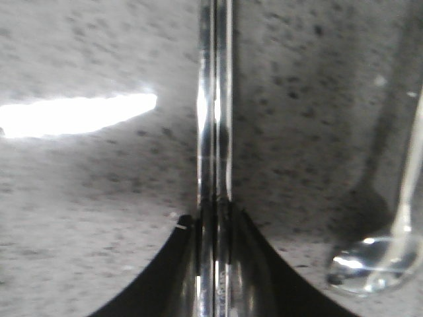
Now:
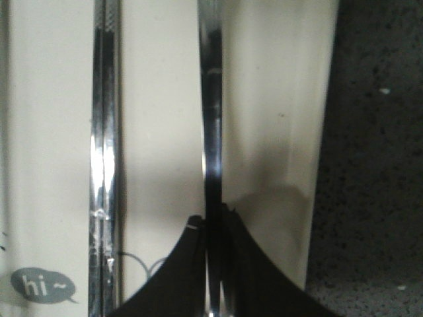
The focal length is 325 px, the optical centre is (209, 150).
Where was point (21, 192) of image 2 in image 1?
out of view
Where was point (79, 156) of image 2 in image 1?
out of view
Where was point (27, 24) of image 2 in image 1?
out of view
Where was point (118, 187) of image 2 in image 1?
out of view
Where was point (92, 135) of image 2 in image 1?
out of view
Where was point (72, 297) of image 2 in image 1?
out of view
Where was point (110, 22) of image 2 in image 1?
out of view
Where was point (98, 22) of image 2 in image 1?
out of view
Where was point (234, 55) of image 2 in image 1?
out of view
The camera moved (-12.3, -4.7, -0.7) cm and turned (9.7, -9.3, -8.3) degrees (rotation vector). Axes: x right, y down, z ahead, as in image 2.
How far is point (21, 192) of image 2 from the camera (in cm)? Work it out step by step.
Match in image 1: out of view, so can't triangulate
Estimated depth ≈ 14.2 cm
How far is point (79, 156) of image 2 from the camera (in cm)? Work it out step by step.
Match in image 1: out of view, so can't triangulate
Estimated depth ≈ 13.5 cm
